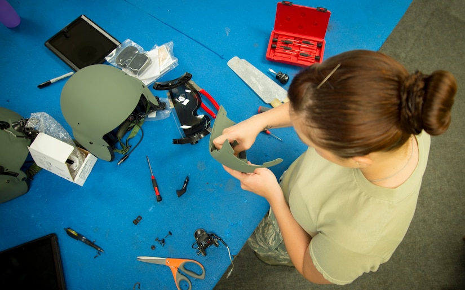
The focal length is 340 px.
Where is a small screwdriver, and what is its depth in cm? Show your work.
Pixel: (154, 182)
Edges: (146, 156), (159, 201)
Size in the image = √((159 − 146)² + (201 − 156)²) = 47 px
Actual size ≈ 14.4 cm
Distance from the camera = focal length × actual size / size in the image = 340 × 14.4 / 47 = 104.2 cm
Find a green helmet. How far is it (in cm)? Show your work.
Pixel: (103, 106)
Edges: (74, 136), (131, 77)
Size in the image = √((131 − 74)² + (136 − 77)²) = 82 px
Actual size ≈ 24.8 cm
Distance from the camera = focal length × actual size / size in the image = 340 × 24.8 / 82 = 102.8 cm
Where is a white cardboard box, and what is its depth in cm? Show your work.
Pixel: (58, 158)
Edges: (31, 144), (89, 173)
Size in the image = √((89 − 31)² + (173 − 144)²) = 65 px
Actual size ≈ 19.8 cm
Distance from the camera = focal length × actual size / size in the image = 340 × 19.8 / 65 = 103.6 cm
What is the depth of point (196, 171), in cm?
107.5
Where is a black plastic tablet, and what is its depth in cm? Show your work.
Pixel: (82, 43)
Edges: (45, 44), (119, 42)
Size in the image = √((119 − 45)² + (44 − 42)²) = 74 px
Actual size ≈ 26.3 cm
Distance from the camera = focal length × actual size / size in the image = 340 × 26.3 / 74 = 120.8 cm
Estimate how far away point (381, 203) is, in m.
0.704
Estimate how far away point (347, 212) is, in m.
0.731
